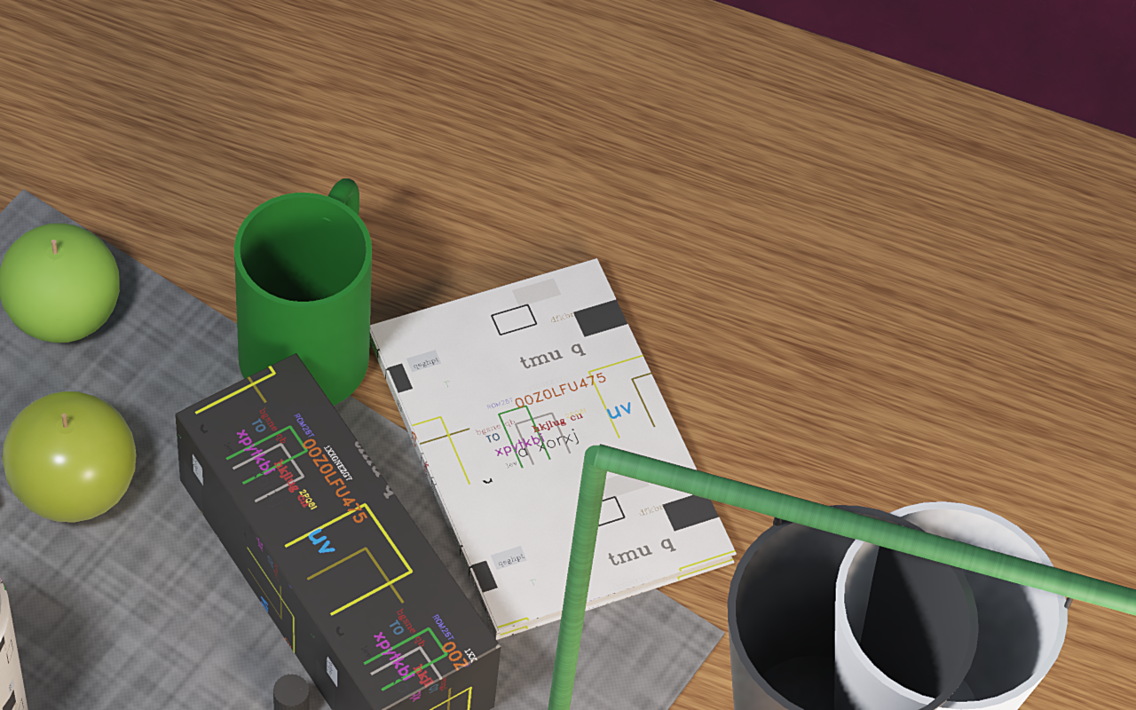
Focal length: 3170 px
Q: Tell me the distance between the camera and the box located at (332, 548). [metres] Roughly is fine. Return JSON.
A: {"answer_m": 1.6}
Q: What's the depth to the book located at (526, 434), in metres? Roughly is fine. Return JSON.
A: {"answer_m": 1.7}
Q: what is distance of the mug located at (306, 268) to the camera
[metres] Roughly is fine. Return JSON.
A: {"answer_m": 1.7}
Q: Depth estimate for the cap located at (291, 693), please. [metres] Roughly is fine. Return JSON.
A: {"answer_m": 1.6}
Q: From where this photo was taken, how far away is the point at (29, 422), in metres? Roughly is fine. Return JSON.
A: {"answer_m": 1.6}
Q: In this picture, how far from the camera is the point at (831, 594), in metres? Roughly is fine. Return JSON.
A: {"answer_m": 1.2}
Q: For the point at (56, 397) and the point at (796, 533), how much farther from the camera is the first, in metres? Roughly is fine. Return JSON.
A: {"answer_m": 0.4}
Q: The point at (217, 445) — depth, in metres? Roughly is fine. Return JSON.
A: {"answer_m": 1.6}
